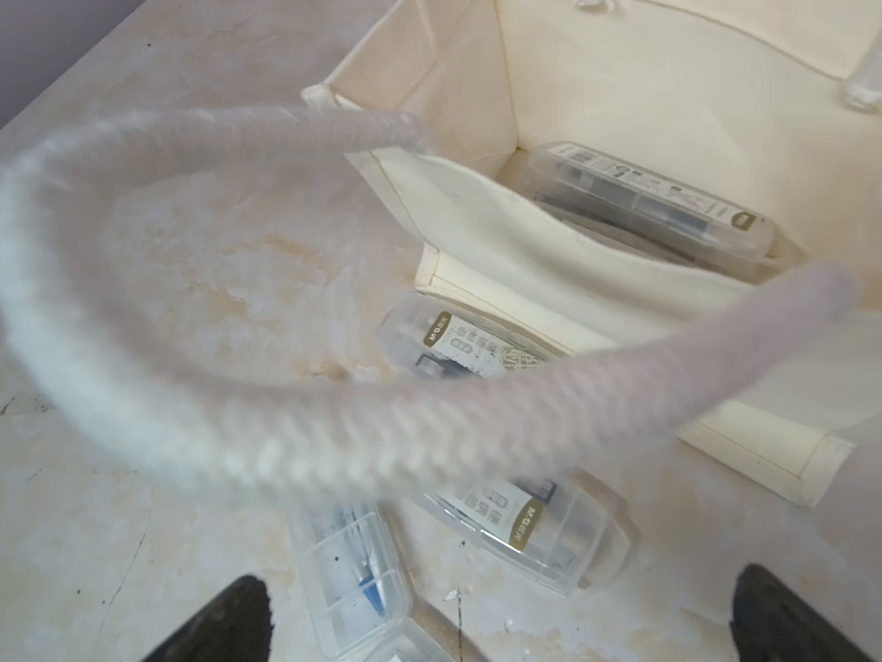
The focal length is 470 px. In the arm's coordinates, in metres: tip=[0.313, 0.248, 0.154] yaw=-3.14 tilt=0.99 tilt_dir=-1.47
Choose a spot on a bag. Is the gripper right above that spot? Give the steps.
Bag: at (737, 71)
Going straight down, the gripper lands at: (550, 613)
Gap right in the image ≈ 0.093 m
Gap up in the image ≈ 0.183 m
Image right, in the arm's axes = (cos(yaw), sin(yaw)) = (cos(-3.14), sin(-3.14)) = (-1.000, -0.002)
Image up, in the arm's axes = (-sin(yaw), cos(yaw)) = (0.002, -1.000)
Move = gap right × image right + gap up × image up = 0.093 × (-1.000, -0.002) + 0.183 × (0.002, -1.000) = (-0.093, -0.183) m
New position = tip + move = (0.313, 0.248) + (-0.093, -0.183) = (0.220, 0.065) m
Length of the move = √((-0.093)² + (-0.183)²) = 0.205 m
Lined up (within 0.02 m)? 0.205 ≥ 0.02, so no
